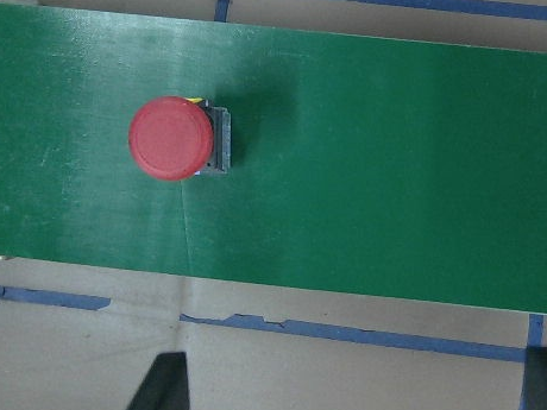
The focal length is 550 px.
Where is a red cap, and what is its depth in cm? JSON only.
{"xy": [170, 131], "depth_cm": 26.0}
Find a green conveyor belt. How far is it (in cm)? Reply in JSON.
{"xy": [514, 180], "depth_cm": 31.9}
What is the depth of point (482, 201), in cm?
32.0
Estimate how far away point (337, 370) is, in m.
0.393
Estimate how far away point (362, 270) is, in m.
0.321
